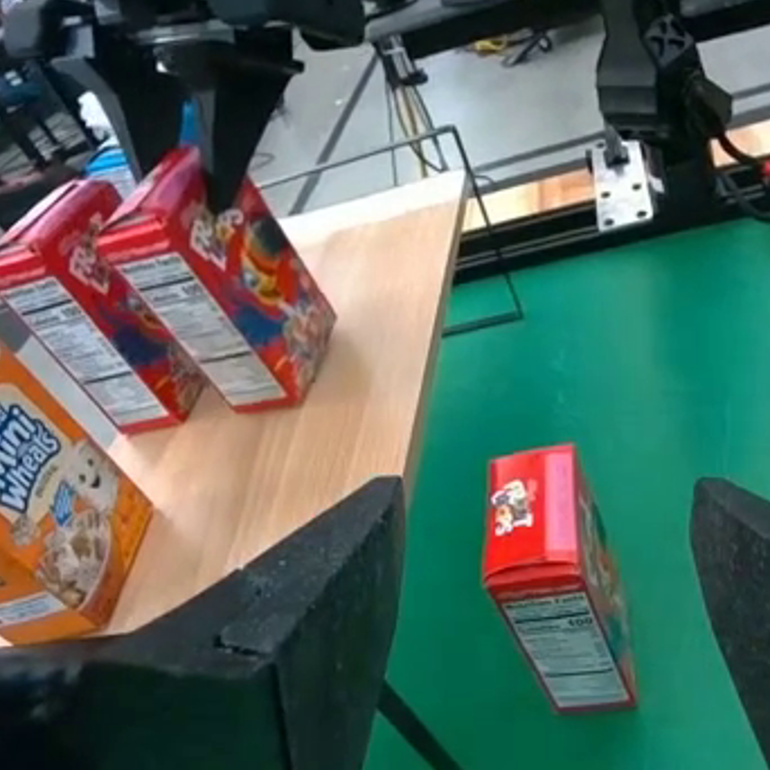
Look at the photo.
I'm about to grab the red box near (215, 271). How wide is it? Roughly is fine. Reply in plain English. Around 80mm, I'd say.
The red box near (215, 271) length? Roughly is fine. Reply in plain English. That's around 129mm.
Could you estimate how far the red box near (215, 271) is from the camera? Roughly is fine. Reply in plain English. It's 346mm away.
